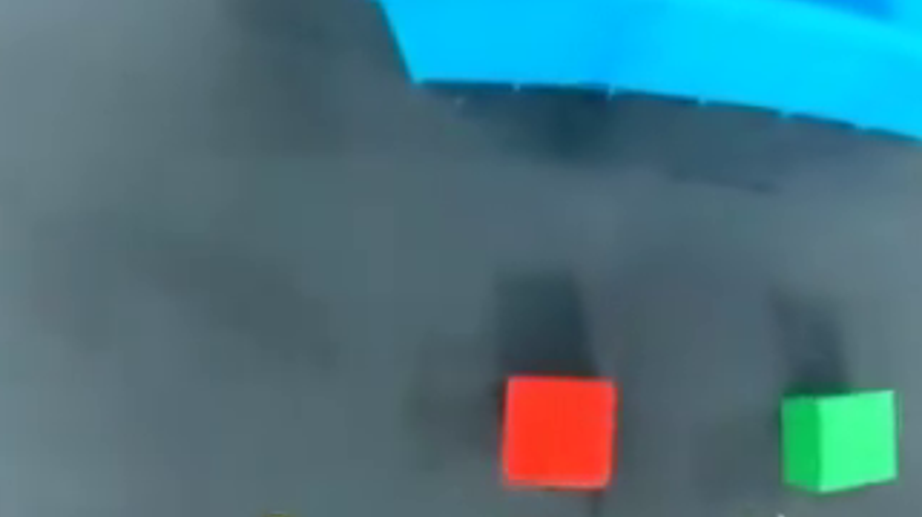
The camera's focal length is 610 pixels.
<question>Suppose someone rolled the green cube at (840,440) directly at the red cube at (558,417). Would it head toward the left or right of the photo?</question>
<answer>left</answer>
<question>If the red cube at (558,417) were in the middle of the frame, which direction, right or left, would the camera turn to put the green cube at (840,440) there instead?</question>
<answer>right</answer>
